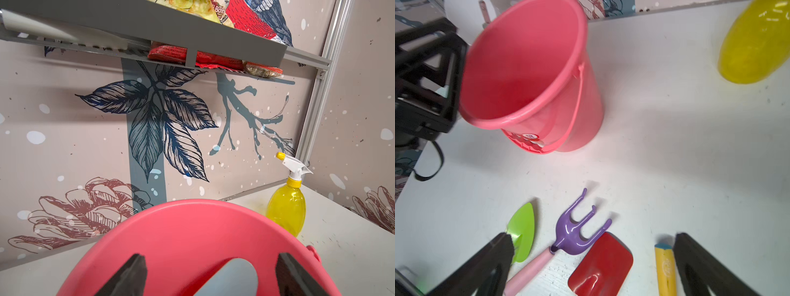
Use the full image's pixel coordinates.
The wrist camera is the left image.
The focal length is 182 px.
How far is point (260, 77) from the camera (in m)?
0.345
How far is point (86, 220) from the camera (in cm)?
40.7
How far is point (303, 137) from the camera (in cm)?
74.8
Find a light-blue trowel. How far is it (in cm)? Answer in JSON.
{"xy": [224, 291], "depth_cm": 22.6}
